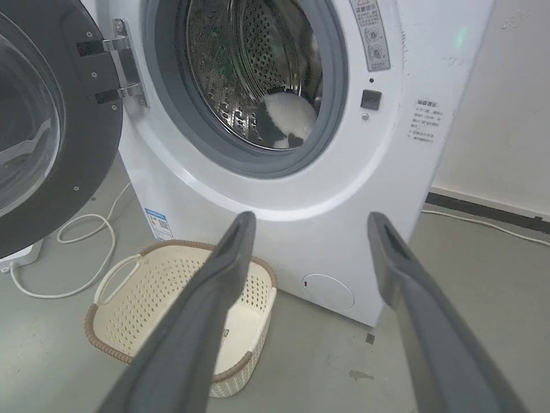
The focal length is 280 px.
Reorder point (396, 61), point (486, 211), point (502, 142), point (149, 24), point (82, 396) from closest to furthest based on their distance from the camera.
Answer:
1. point (396, 61)
2. point (149, 24)
3. point (82, 396)
4. point (502, 142)
5. point (486, 211)

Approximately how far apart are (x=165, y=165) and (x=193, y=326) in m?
0.565

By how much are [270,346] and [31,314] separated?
0.559 m

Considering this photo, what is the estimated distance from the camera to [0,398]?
0.537 meters

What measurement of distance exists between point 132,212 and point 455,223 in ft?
3.409

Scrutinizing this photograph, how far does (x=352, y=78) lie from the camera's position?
1.091ft

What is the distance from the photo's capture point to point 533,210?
754 mm

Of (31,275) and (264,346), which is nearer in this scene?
(264,346)

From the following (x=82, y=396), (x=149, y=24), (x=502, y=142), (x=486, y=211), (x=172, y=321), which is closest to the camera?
(x=172, y=321)

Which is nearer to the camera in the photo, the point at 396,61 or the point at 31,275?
the point at 396,61

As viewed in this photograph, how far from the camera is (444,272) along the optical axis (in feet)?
2.293

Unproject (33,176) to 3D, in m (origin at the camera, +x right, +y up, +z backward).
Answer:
(-0.324, 0.040, -0.397)

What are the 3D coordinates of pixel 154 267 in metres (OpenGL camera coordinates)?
(-0.256, -0.131, -0.626)

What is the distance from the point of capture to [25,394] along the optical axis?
542mm

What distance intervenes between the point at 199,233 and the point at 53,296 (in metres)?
0.393

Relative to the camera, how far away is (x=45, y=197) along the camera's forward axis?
1.536ft

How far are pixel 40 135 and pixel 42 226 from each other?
17.4 cm

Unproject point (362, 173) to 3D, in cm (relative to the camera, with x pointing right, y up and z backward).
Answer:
(12.6, 4.7, -39.3)

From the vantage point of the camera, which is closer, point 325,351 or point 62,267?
point 325,351

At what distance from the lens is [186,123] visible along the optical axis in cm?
51.3

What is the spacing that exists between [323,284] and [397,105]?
373 mm

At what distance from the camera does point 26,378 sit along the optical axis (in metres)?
0.566

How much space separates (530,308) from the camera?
59.7 cm
